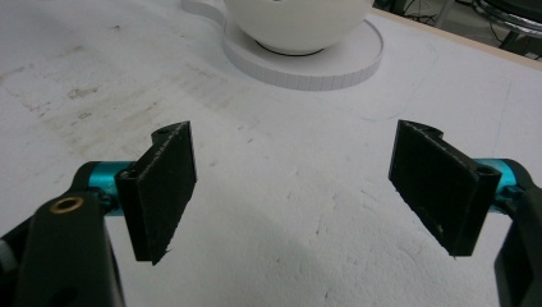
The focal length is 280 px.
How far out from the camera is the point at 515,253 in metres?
0.067

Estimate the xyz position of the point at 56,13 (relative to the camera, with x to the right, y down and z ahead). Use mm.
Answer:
(-244, -159, 315)

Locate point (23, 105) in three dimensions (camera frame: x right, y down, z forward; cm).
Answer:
(-19.0, -3.7, 21.2)

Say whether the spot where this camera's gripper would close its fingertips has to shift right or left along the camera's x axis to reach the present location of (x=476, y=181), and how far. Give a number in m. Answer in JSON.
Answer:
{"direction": "right", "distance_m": 0.045}

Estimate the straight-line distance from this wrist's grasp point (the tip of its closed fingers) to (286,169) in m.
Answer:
0.073

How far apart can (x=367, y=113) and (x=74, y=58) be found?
0.887ft

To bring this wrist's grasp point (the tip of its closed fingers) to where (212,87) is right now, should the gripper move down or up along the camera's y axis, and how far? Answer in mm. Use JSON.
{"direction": "up", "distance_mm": 63}

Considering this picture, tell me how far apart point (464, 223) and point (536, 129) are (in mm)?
227

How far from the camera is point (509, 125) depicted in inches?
9.01

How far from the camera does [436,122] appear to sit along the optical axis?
8.90 inches

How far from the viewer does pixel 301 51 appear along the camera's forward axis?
9.71 inches

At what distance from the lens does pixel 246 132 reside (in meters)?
0.206

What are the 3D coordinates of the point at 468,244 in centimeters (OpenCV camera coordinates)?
(5.7, 2.6, 7.9)

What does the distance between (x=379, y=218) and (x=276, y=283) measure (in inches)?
2.84

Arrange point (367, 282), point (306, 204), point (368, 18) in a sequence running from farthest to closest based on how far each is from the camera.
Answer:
1. point (368, 18)
2. point (306, 204)
3. point (367, 282)

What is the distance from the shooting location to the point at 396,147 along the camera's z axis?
112 millimetres

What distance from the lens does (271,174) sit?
7.15 inches

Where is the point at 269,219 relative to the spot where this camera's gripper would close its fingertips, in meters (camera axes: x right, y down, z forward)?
(-0.010, 0.032, 0.048)

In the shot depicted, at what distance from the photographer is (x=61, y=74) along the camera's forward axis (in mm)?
240

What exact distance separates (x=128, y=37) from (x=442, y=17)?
1707mm

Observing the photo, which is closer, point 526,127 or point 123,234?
point 123,234

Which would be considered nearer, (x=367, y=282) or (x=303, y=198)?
(x=367, y=282)

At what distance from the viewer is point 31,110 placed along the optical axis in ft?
0.683

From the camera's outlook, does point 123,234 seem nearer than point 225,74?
Yes

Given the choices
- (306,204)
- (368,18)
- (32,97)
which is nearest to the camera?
(306,204)

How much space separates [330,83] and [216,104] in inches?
3.92

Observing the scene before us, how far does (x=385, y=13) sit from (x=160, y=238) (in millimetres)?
401
